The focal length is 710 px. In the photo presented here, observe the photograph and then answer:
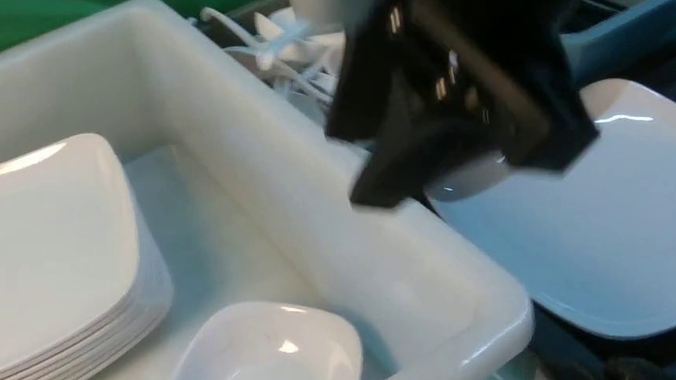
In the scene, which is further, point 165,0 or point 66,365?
point 165,0

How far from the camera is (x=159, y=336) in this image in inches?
21.82

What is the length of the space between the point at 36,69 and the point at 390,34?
502 mm

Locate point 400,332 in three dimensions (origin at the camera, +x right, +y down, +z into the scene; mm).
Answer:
(40, 92, 455)

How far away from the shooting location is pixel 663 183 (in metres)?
0.59

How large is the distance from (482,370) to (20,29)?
526 millimetres

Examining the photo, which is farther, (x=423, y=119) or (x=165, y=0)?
(x=165, y=0)

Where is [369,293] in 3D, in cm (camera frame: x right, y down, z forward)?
(2.1, 6.9, 47.3)

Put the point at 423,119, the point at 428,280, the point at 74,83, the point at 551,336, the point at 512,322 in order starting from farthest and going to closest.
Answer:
1. the point at 74,83
2. the point at 551,336
3. the point at 428,280
4. the point at 512,322
5. the point at 423,119

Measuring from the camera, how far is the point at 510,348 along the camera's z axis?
0.35 metres

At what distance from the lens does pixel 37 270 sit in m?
0.52

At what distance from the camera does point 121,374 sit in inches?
20.92

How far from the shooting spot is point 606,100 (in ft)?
2.19

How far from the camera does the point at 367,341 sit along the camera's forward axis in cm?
51.2

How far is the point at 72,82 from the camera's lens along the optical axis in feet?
2.19

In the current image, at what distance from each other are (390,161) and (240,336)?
0.32m

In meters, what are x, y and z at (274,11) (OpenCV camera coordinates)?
(-0.068, -0.188, 0.767)

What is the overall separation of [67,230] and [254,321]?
0.541ft

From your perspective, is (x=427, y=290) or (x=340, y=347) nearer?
(x=427, y=290)

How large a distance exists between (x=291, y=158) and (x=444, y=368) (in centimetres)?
21.0

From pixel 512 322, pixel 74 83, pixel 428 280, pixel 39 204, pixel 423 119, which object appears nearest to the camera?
pixel 423 119

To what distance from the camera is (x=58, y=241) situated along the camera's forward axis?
1.778ft

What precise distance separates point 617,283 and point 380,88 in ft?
1.11
